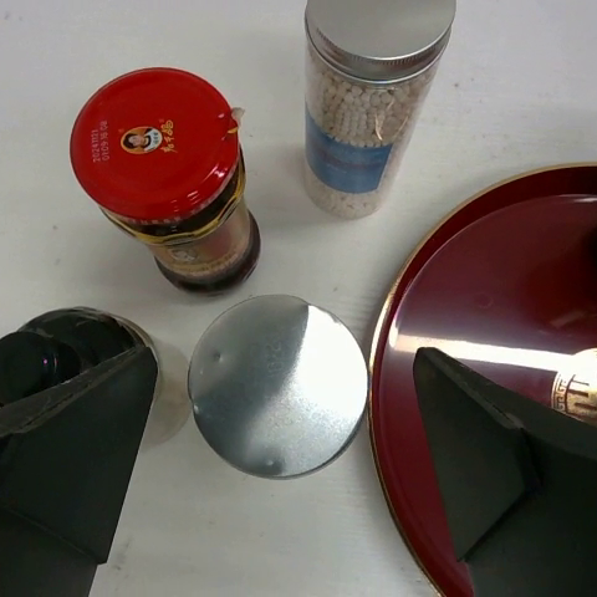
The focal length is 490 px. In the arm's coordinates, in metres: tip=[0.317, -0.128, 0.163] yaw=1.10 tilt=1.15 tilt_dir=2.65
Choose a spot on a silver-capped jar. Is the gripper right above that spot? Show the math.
Silver-capped jar: at (277, 386)
Where the gripper would land: (282, 361)
Error right in the image ≈ -0.001 m
Error up in the image ≈ -0.009 m
Image right, in the arm's axes = (cos(yaw), sin(yaw)) = (cos(1.10), sin(1.10)) = (0.454, 0.891)
Image up, in the arm's axes = (-sin(yaw), cos(yaw)) = (-0.891, 0.454)
Move = error right · image right + error up · image up = -0.001 · (0.454, 0.891) + (-0.009) · (-0.891, 0.454) = (0.008, -0.005) m
Goal = tip + move = (0.317, -0.128) + (0.008, -0.005) = (0.325, -0.133) m
Distance to move = √(0.008² + (-0.005)²) = 0.009 m
Lined up (within 0.02 m)? 0.009 < 0.02, so yes
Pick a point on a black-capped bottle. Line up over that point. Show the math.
Black-capped bottle: at (39, 362)
Where the gripper would land: (282, 361)
Error right in the image ≈ -0.082 m
Error up in the image ≈ 0.001 m
Image right, in the arm's axes = (cos(yaw), sin(yaw)) = (cos(1.10), sin(1.10)) = (0.454, 0.891)
Image up, in the arm's axes = (-sin(yaw), cos(yaw)) = (-0.891, 0.454)
Move = error right · image right + error up · image up = -0.082 · (0.454, 0.891) + 0.001 · (-0.891, 0.454) = (-0.038, -0.073) m
Goal = tip + move = (0.317, -0.128) + (-0.038, -0.073) = (0.279, -0.201) m
Distance to move = √((-0.038)² + (-0.073)²) = 0.082 m
Lined up before moving (within 0.02 m)? 0.082 ≥ 0.02, so no
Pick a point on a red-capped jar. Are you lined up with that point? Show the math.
Red-capped jar: at (157, 174)
Where the gripper would land: (282, 361)
Error right in the image ≈ -0.048 m
Error up in the image ≈ 0.072 m
Image right, in the arm's axes = (cos(yaw), sin(yaw)) = (cos(1.10), sin(1.10)) = (0.454, 0.891)
Image up, in the arm's axes = (-sin(yaw), cos(yaw)) = (-0.891, 0.454)
Move = error right · image right + error up · image up = -0.048 · (0.454, 0.891) + 0.072 · (-0.891, 0.454) = (-0.086, -0.010) m
Goal = tip + move = (0.317, -0.128) + (-0.086, -0.010) = (0.231, -0.138) m
Distance to move = √((-0.086)² + (-0.010)²) = 0.087 m
Lined up (within 0.02 m)? 0.087 ≥ 0.02, so no
